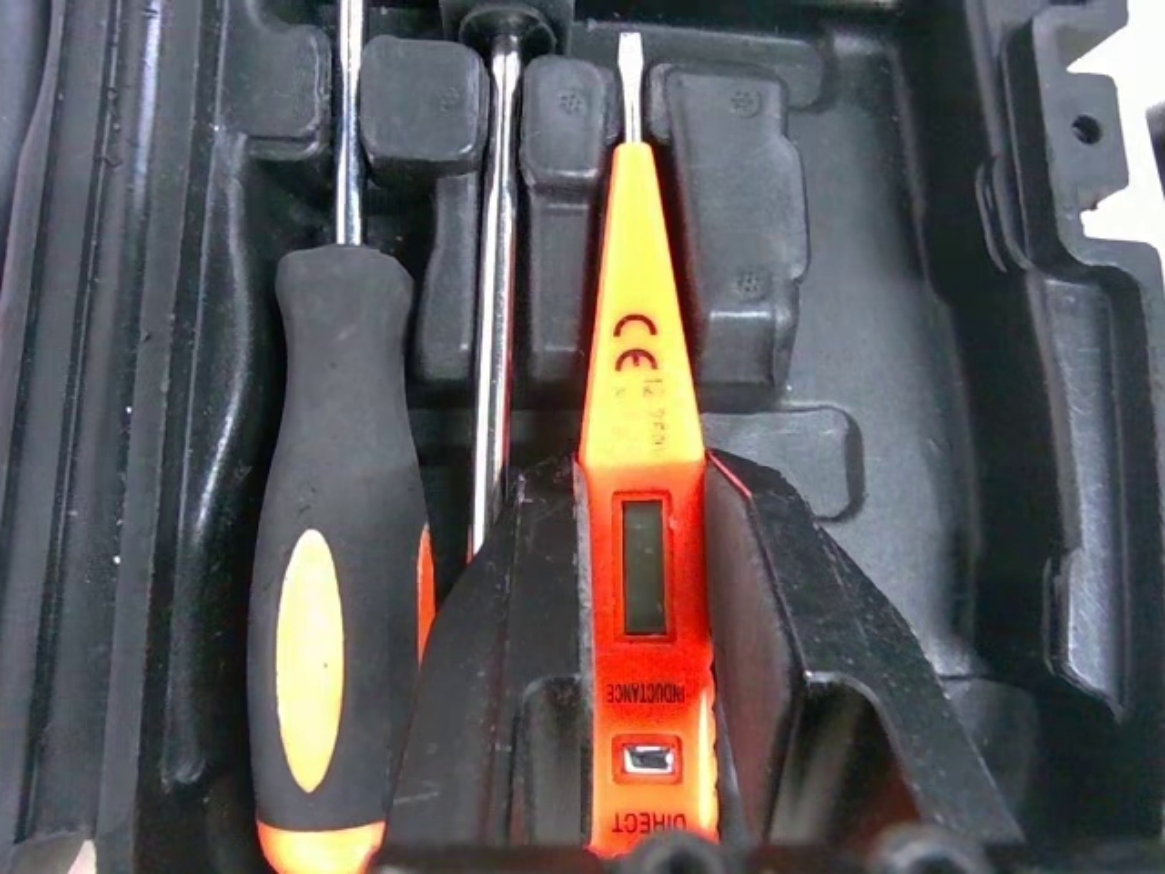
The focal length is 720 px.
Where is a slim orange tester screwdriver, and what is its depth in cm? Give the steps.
Location: (641, 528)
Edge pixels: (580, 445), (701, 441)
Apparent span = sqrt((701 - 580)^2 + (445 - 441)^2) = 121 px
Actual span ≈ 1.6 cm
Depth = focal length * actual span / apparent span = 720 * 1.6 / 121 = 9.5 cm
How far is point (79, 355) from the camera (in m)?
0.086
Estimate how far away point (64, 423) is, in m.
0.084
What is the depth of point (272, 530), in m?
0.089
